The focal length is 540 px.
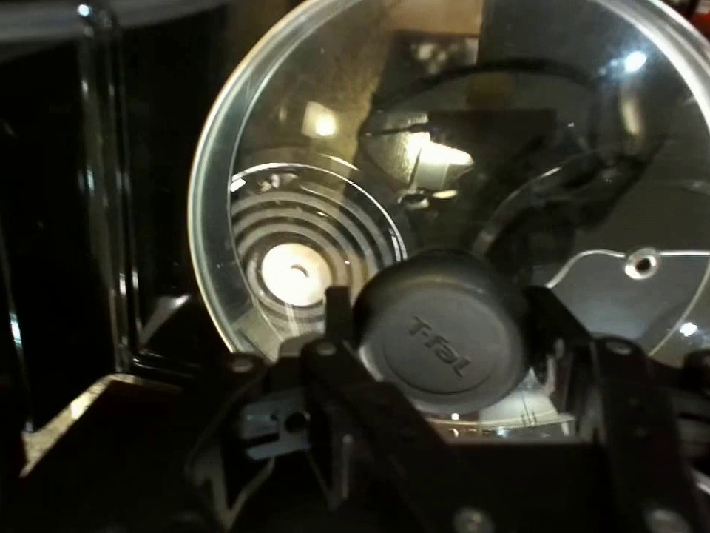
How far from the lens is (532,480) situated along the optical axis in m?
0.09

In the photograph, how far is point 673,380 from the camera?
0.12m

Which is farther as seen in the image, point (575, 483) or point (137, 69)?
point (137, 69)

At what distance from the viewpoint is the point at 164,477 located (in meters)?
0.08

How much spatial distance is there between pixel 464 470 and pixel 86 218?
1.281 ft

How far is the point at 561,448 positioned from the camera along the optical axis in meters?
0.10

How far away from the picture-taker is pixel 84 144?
1.231ft

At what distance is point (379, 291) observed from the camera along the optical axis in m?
0.15

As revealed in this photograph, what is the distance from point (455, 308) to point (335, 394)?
0.184ft

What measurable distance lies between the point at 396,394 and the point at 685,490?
0.149 feet

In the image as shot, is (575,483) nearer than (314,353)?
Yes

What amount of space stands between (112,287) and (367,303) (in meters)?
0.34

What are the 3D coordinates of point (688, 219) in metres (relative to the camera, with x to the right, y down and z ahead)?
(0.114, -0.016, 0.190)

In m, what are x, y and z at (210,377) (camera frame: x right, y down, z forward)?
(-0.030, 0.023, 0.111)

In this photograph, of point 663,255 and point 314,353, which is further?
point 663,255

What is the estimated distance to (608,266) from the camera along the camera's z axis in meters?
0.20

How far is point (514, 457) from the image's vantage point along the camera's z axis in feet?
0.31

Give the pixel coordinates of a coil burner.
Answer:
[310, 237]
